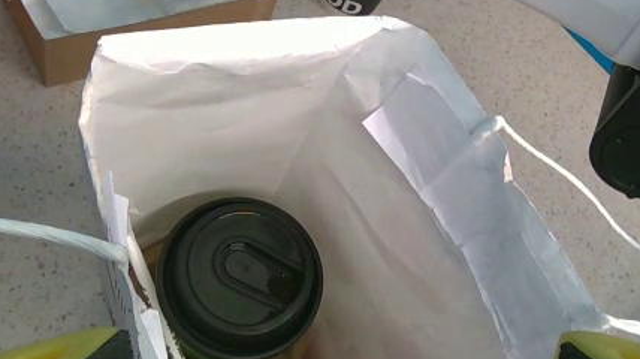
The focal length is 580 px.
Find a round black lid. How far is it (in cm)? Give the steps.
Position in the image: (240, 281)
Edge pixels: (201, 204), (275, 353)
Size in the image = √((275 − 201)² + (353 − 204)²) = 166 px
Actual size ≈ 8.6 cm
Distance = focal length × actual size / size in the image = 580 × 8.6 / 166 = 30.0 cm
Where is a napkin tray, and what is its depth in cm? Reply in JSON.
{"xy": [63, 57], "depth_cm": 43.6}
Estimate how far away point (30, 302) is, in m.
0.37
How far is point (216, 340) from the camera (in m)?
0.28
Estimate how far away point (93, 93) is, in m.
0.18
